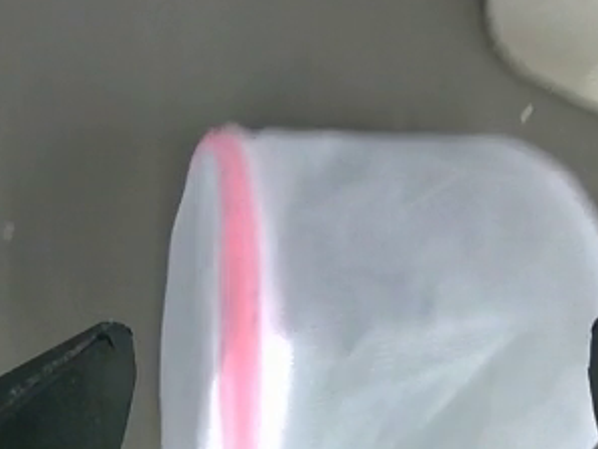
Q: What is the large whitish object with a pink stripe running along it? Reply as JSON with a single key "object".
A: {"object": "mesh bag"}
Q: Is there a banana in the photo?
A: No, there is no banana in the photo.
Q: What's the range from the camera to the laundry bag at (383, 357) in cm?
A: About 26.9 centimeters.
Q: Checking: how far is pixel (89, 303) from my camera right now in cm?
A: Depth: 37.6 centimeters.
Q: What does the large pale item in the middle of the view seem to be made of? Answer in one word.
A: Fabric
